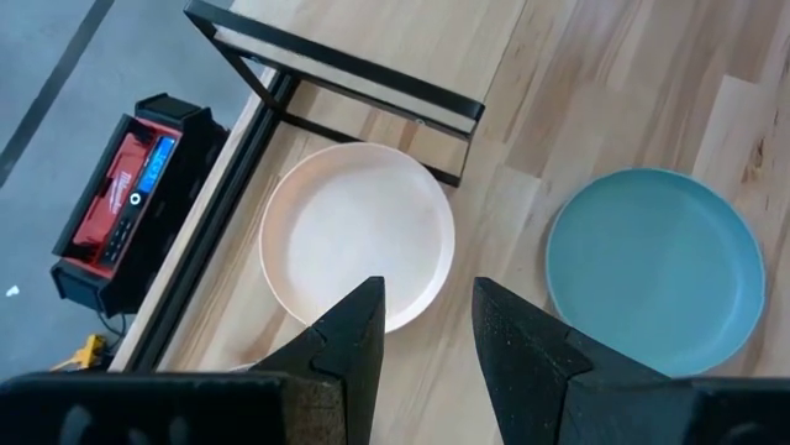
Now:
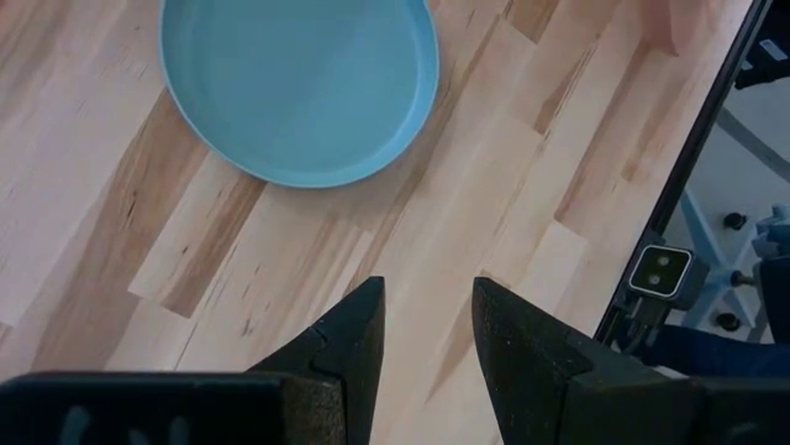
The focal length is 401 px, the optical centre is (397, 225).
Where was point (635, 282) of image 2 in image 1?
out of view
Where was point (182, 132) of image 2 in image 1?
hidden
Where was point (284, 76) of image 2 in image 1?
[626, 284]
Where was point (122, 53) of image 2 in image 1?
[513, 288]
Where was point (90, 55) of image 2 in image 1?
hidden
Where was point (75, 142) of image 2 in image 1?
hidden
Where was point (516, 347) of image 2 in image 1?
on the gripper
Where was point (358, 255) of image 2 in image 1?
hidden
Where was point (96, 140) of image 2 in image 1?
hidden
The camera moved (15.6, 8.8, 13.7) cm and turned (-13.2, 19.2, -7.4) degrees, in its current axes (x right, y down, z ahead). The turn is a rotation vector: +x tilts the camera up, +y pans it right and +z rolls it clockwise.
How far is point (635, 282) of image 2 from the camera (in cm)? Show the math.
Same point in image 1: out of view, so can't triangulate
Depth by eye ≈ 36.0 cm
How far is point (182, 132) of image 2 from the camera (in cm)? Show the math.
Same point in image 1: hidden, so can't triangulate
Depth by eye ≈ 27.1 cm
